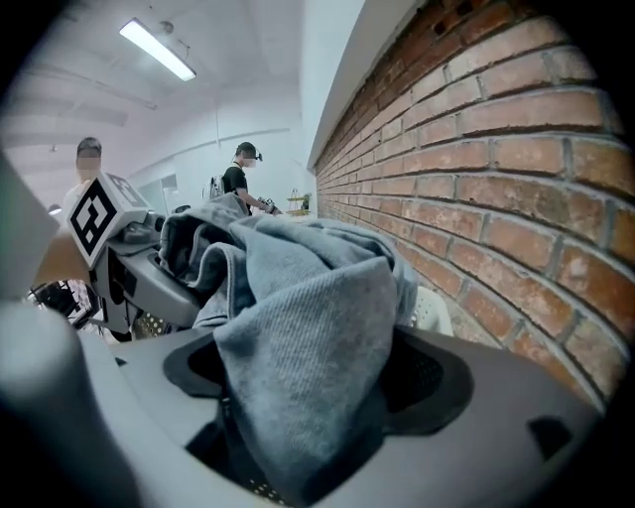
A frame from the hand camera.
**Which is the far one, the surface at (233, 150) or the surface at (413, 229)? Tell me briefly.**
It would be the surface at (233, 150).

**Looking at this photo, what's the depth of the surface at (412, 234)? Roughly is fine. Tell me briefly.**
347 millimetres.

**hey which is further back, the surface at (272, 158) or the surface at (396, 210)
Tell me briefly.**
That's the surface at (272, 158).

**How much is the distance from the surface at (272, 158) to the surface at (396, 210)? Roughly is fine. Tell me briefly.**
Best guess: 2472 millimetres.

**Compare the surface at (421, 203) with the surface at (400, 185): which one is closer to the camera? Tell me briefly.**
The surface at (421, 203) is the nearer one.

